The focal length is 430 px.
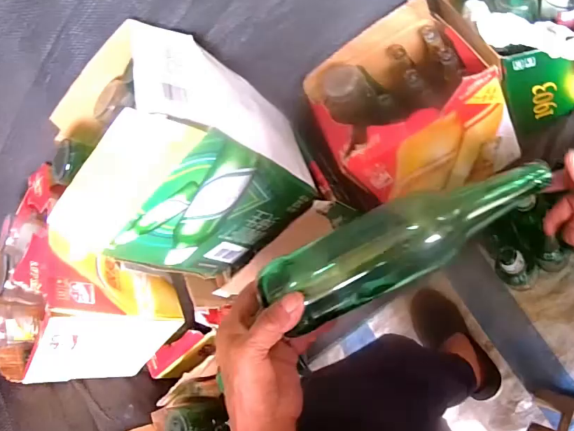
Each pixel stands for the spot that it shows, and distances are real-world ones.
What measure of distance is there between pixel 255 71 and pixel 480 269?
61.1cm

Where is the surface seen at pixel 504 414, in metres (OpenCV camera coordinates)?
(0.396, 0.384, 0.683)

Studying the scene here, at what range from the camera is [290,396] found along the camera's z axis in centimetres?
33.8

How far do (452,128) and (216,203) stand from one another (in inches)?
15.09

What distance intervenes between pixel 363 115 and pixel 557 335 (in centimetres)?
55.4

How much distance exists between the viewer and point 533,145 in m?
0.790

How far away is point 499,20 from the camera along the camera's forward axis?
1.850 ft

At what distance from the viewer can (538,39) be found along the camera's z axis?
0.539 m

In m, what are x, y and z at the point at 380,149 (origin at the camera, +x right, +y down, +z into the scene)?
(0.146, -0.106, 0.676)

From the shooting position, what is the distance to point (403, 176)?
2.369 ft

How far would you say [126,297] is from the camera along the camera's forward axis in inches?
26.77

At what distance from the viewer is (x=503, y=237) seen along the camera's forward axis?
64.4 centimetres

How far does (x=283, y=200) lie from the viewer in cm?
71.5

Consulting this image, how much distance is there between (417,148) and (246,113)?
27.7cm

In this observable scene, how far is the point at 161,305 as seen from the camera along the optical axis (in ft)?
2.396

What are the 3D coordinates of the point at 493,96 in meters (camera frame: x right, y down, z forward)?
(0.321, -0.202, 0.624)
